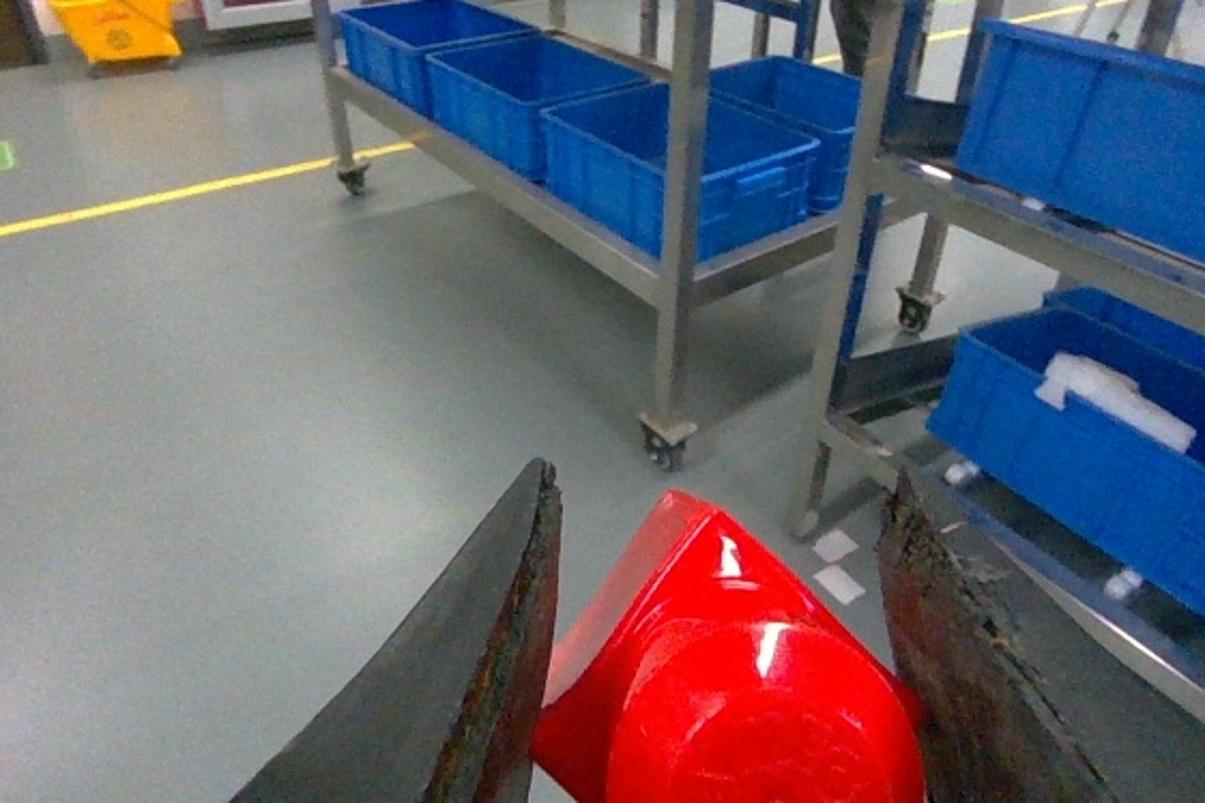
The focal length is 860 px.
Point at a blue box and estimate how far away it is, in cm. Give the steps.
Position in the image: (1176, 153)
Endpoints: (1126, 231), (1168, 60)
Size in the image = sqrt((1168 - 1126)^2 + (231 - 60)^2) = 176 px
Physical size: about 17.5 cm
Distance = focal length * physical size / size in the image = 860 * 17.5 / 176 = 85.5 cm
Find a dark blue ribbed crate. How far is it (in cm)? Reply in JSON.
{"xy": [492, 93], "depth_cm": 173.5}
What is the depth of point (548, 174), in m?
1.674
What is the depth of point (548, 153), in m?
1.647
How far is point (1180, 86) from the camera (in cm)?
83.5
